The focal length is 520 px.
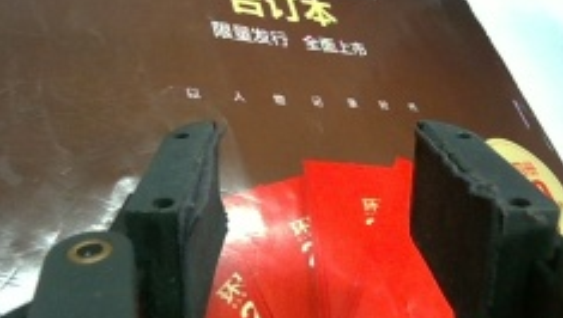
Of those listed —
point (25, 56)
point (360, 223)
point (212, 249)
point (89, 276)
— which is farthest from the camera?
point (360, 223)

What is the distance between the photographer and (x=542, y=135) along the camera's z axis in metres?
0.204

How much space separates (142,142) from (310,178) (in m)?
0.044

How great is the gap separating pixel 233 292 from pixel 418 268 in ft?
0.173

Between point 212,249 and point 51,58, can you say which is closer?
point 212,249

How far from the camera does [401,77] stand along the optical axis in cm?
17.9

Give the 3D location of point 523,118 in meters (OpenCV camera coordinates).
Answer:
(0.095, -0.016, 0.204)

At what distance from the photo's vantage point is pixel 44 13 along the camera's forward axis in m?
0.121

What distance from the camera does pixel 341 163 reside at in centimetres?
14.3

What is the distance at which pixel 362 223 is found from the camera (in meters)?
0.136

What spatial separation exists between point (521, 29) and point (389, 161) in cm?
14.3

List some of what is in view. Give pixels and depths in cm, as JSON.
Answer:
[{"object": "flat magazine", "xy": [128, 53], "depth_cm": 12.8}]

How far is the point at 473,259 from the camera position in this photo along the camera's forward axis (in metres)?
0.077

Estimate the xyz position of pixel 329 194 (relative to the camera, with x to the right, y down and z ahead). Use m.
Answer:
(0.012, 0.009, 0.136)

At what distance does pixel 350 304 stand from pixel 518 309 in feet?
0.172

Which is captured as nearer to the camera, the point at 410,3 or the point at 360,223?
the point at 360,223

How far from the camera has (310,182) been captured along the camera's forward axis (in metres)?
0.135

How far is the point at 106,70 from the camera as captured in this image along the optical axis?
12.2cm
